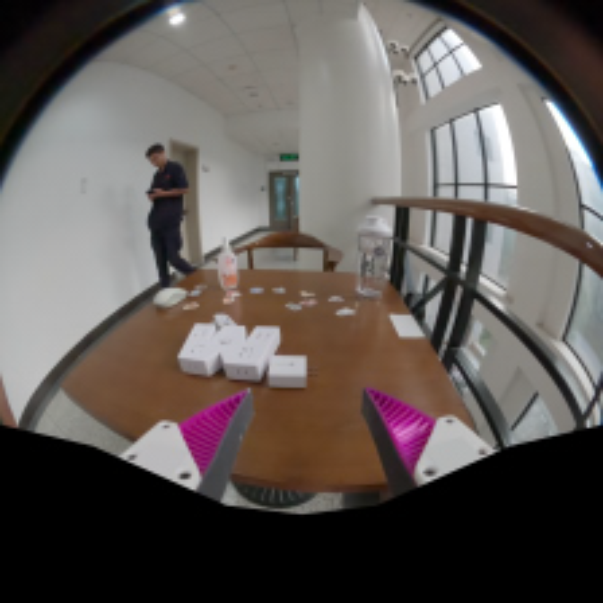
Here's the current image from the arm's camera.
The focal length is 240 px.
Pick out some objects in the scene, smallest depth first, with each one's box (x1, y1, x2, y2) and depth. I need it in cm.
small white box: [221, 326, 280, 382], 31.2 cm
small white box: [269, 355, 307, 388], 31.3 cm
small white box: [178, 326, 248, 377], 32.4 cm
white paper card: [390, 315, 425, 339], 47.2 cm
white computer mouse: [153, 288, 188, 307], 53.4 cm
clear plastic bottle: [218, 237, 240, 293], 61.5 cm
wooden chair: [234, 232, 342, 272], 131.9 cm

